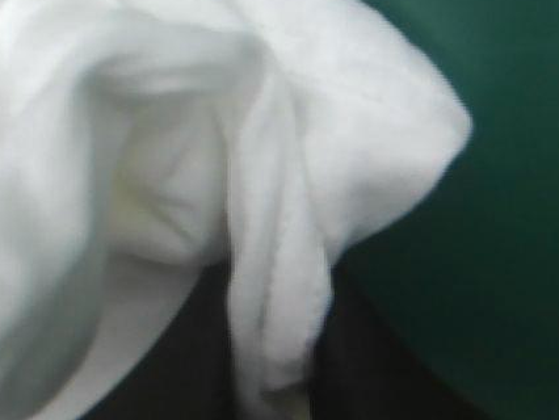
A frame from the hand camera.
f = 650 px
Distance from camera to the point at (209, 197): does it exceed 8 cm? Yes
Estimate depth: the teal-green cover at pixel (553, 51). 9.3 cm
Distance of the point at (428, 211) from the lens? 11.0 cm
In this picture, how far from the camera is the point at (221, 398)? 8.6 cm
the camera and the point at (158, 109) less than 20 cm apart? Yes
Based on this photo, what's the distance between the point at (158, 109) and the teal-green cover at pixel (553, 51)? 6.0 cm
